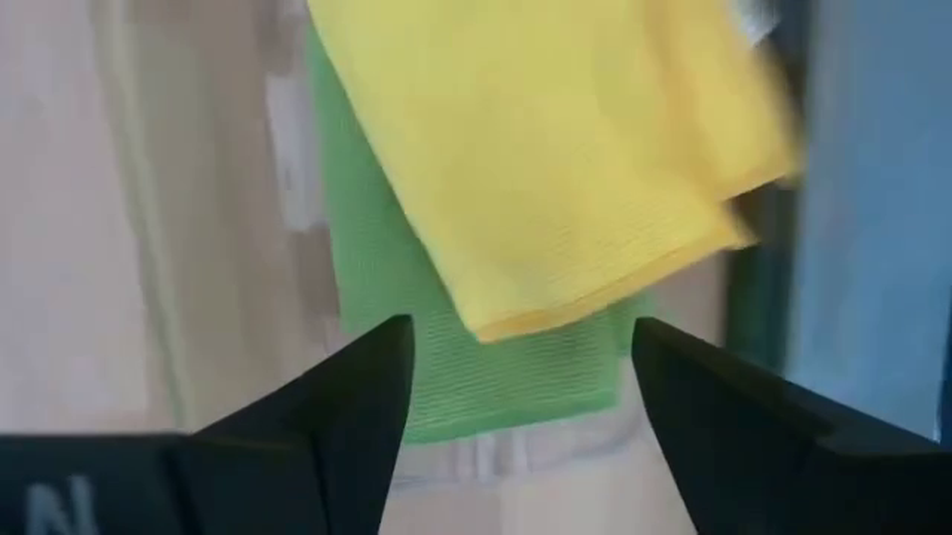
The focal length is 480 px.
To get my fingers lined up with the bright green towel at pixel (445,342), which way and how far do I move sideways?
Answer: left: 2 centimeters
Give me the depth of the bright green towel at pixel (445,342).
Answer: 17 centimeters
